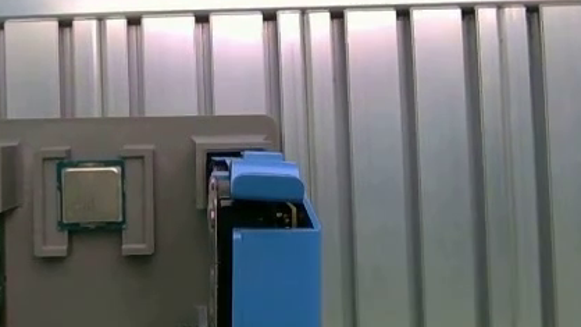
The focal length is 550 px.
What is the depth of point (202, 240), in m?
0.308
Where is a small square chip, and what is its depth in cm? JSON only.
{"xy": [89, 185], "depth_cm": 29.5}
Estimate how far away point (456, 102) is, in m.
0.324
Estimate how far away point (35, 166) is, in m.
0.298
